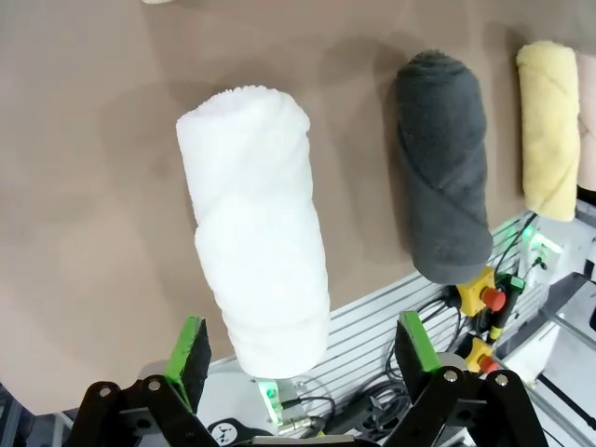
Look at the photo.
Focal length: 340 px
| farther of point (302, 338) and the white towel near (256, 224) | Point (302, 338) |
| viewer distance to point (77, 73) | 18.6cm |
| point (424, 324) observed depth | 62.0cm |
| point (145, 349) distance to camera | 28.0cm |
